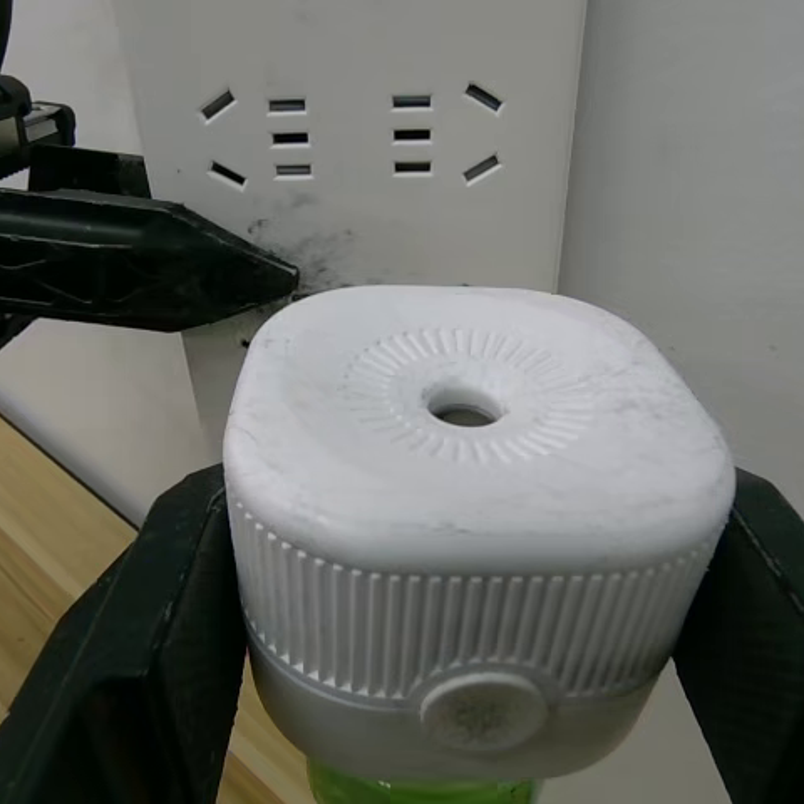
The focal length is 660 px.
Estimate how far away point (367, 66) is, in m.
0.123
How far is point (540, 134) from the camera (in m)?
0.132
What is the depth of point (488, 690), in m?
0.067
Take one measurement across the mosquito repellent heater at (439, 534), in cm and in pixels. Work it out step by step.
Actual size ≈ 5.1 cm
Edge pixels: (231, 534), (721, 534)
Size in the image = 721 - 231 = 490 px
